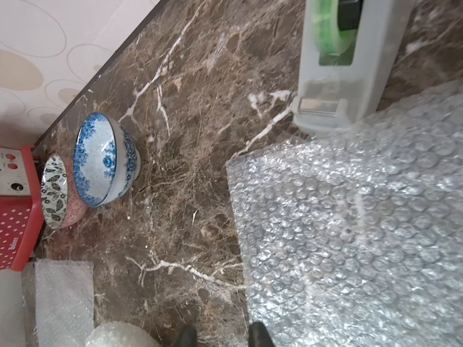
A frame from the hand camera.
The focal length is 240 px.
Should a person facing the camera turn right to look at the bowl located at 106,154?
yes
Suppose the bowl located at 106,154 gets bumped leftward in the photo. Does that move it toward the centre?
no
